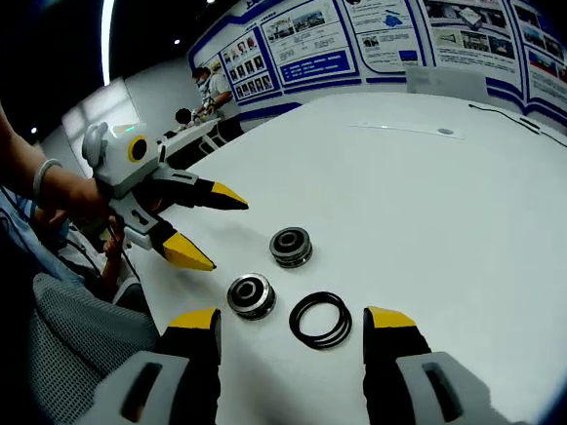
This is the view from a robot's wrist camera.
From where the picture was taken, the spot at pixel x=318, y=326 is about 14 cm away.
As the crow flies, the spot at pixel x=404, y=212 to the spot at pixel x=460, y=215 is 7 cm.
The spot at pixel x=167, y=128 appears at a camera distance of 338 cm.
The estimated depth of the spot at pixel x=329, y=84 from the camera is 204 cm.
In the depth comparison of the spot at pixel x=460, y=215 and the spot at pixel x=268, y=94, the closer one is the spot at pixel x=460, y=215.
